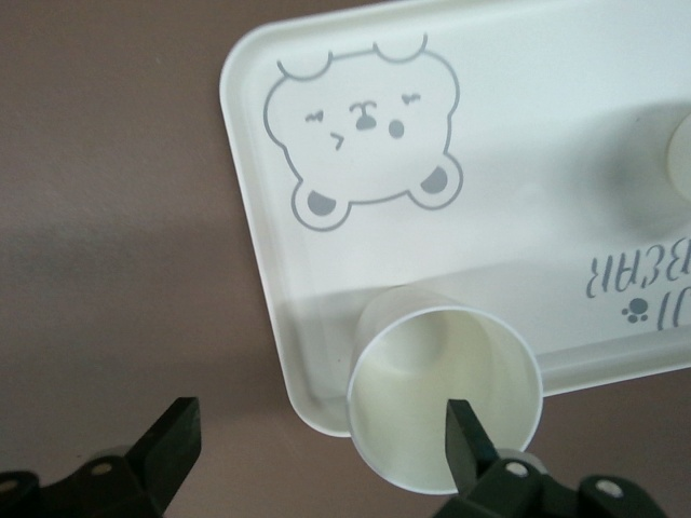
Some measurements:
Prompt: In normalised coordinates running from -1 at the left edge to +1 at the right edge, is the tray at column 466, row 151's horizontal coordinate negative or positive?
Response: positive

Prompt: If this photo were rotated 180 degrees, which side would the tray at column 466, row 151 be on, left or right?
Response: left

